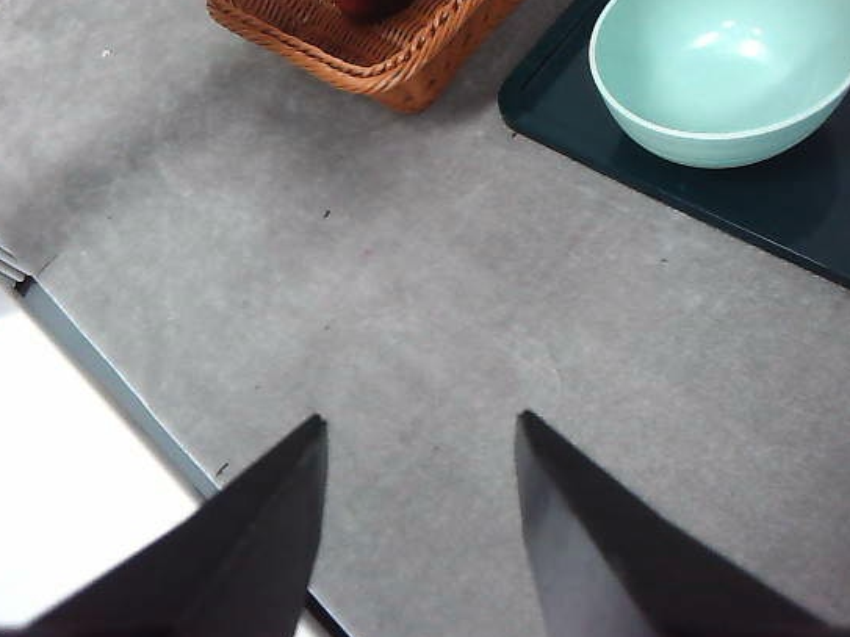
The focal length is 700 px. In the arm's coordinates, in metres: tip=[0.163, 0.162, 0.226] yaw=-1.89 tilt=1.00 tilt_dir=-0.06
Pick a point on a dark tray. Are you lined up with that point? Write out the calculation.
Dark tray: pixel (824, 205)
Where the gripper would land if it went straight down: (601, 604)
Offset right in the picture ≈ 0.125 m
Offset up in the picture ≈ 0.163 m
Picture right, in the arm's axes = (cos(yaw), sin(yaw)) = (cos(-1.89), sin(-1.89)) = (-0.314, -0.949)
Picture up, in the arm's axes = (-sin(yaw), cos(yaw)) = (0.949, -0.314)
Move = offset right × picture right + offset up × picture up = 0.125 × (-0.314, -0.949) + 0.163 × (0.949, -0.314) = (0.115, -0.170) m
Goal = tip + move = (0.163, 0.162) + (0.115, -0.170) = (0.278, -0.008) m
Length of the move = √(0.115² + (-0.170)²) = 0.205 m
Lined up (within 0.02 m)? 0.205 ≥ 0.02, so no
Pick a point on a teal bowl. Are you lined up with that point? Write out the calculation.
Teal bowl: pixel (730, 49)
Where the gripper would land if it went straight down: (601, 604)
Offset right in the picture ≈ 0.106 m
Offset up in the picture ≈ 0.263 m
Picture right, in the arm's axes = (cos(yaw), sin(yaw)) = (cos(-1.89), sin(-1.89)) = (-0.314, -0.949)
Picture up, in the arm's axes = (-sin(yaw), cos(yaw)) = (0.949, -0.314)
Move = offset right × picture right + offset up × picture up = 0.106 × (-0.314, -0.949) + 0.263 × (0.949, -0.314) = (0.216, -0.183) m
Goal = tip + move = (0.163, 0.162) + (0.216, -0.183) = (0.379, -0.021) m
Length of the move = √(0.216² + (-0.183)²) = 0.283 m
Lined up (within 0.02 m)? 0.283 ≥ 0.02, so no
